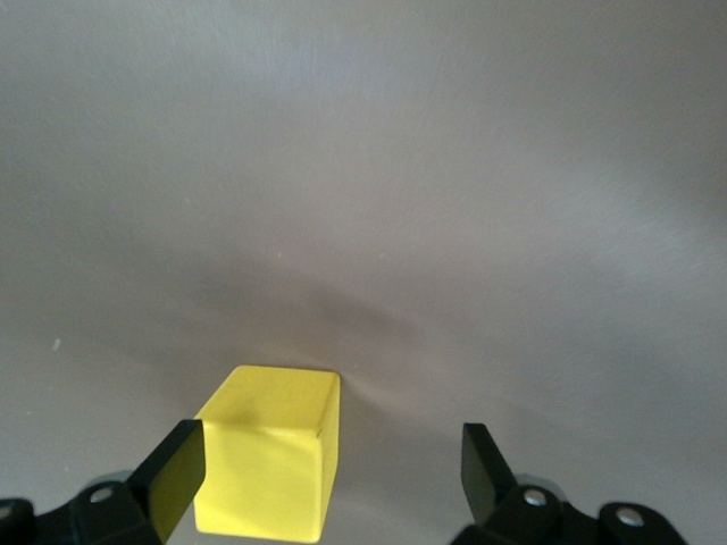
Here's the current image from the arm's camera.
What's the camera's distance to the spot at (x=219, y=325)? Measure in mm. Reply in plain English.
That's 199 mm.
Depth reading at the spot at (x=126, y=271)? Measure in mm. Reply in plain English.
Its depth is about 196 mm.
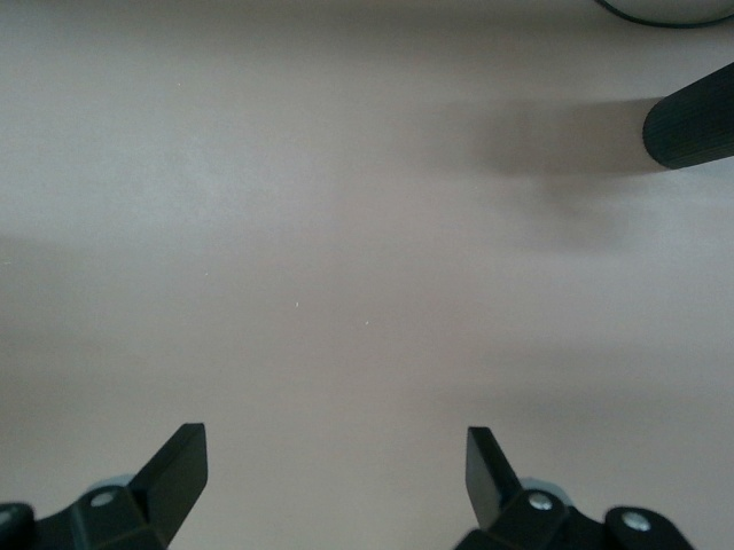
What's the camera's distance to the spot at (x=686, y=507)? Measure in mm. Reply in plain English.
That's 615 mm.
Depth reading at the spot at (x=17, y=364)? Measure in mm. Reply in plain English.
Its depth is about 619 mm.
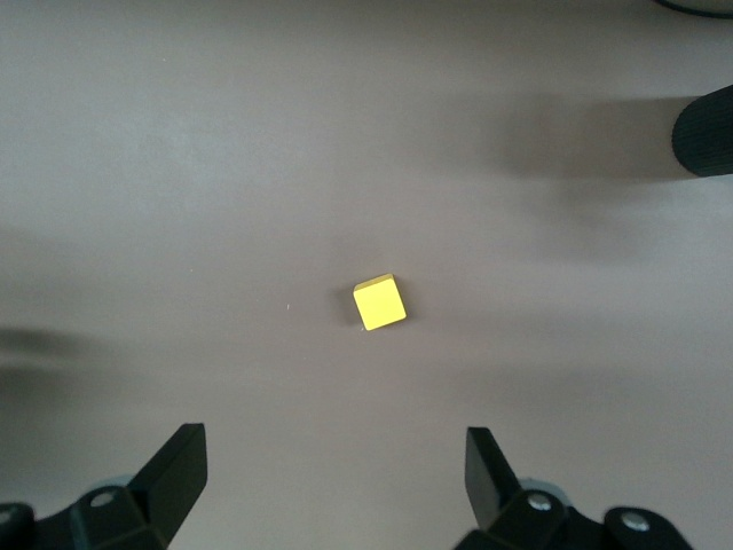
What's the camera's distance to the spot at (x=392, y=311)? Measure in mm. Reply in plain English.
That's 510 mm.
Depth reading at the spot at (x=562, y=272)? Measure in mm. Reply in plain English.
Its depth is about 550 mm.
